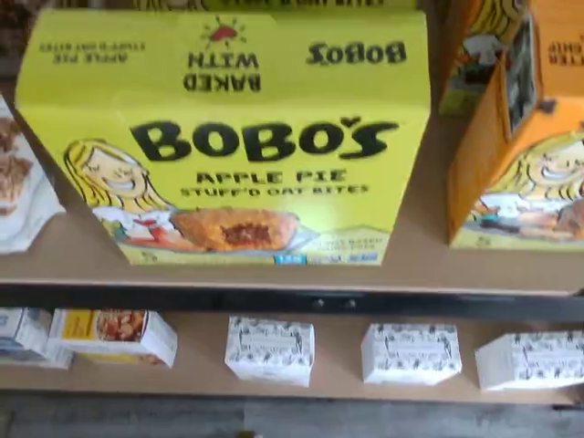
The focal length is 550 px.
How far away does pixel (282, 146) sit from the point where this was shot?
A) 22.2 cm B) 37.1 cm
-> A) 22.2 cm
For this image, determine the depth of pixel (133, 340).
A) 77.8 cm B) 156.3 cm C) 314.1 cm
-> A) 77.8 cm
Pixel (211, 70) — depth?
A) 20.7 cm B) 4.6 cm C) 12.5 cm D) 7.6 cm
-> A) 20.7 cm
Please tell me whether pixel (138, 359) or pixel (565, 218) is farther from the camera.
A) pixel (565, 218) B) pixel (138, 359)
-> B) pixel (138, 359)
